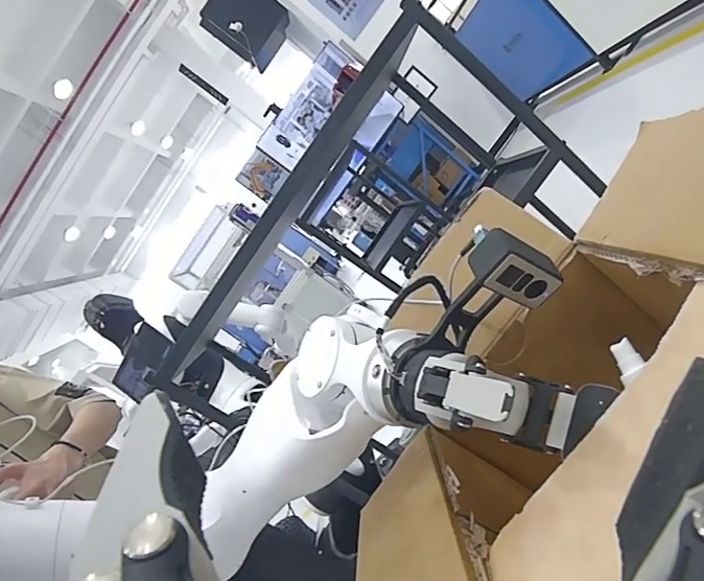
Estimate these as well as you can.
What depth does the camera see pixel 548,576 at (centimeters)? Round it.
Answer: Approximately 23 centimeters
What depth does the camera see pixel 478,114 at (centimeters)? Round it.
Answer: Approximately 408 centimeters
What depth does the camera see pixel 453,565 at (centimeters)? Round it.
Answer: Approximately 31 centimeters
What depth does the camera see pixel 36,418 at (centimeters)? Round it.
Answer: Approximately 104 centimeters
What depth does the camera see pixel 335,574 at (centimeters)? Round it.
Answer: Approximately 96 centimeters
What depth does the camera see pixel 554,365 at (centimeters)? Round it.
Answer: Approximately 47 centimeters
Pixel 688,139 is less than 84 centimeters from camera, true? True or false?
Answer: True
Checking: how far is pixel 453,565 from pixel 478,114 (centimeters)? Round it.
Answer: Approximately 420 centimeters
